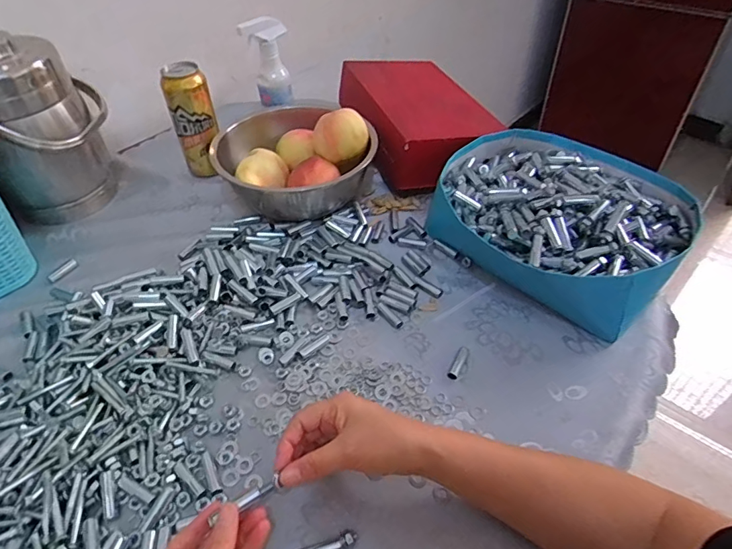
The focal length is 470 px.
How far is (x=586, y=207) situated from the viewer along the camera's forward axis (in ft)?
1.86

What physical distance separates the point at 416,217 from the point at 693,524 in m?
0.47

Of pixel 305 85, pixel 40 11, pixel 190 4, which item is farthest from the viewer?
pixel 305 85

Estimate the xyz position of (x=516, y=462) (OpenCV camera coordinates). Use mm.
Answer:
(119, 149, 376)

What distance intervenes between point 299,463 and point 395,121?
0.50m

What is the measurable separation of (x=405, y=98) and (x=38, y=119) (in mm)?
526

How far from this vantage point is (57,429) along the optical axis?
17.59 inches

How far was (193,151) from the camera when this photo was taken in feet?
2.45

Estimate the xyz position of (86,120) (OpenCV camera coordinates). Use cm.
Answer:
(-40.6, -22.5, 68.8)

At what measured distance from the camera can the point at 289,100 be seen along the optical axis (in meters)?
0.86

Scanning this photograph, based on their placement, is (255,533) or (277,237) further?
(277,237)

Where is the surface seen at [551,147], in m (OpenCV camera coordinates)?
(0.268, -0.183, 0.684)

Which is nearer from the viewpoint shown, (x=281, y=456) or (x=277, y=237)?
(x=281, y=456)

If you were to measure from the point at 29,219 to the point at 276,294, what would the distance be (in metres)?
0.42

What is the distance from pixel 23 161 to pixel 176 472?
19.56 inches

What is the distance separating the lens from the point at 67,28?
2.479 feet

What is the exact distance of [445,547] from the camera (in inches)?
15.57

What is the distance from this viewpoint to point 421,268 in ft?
2.03

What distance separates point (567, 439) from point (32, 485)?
0.49 m

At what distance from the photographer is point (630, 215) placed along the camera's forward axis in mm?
580

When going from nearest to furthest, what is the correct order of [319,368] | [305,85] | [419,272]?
[319,368], [419,272], [305,85]

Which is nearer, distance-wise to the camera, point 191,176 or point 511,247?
point 511,247

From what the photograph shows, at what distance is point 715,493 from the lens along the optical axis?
3.751ft
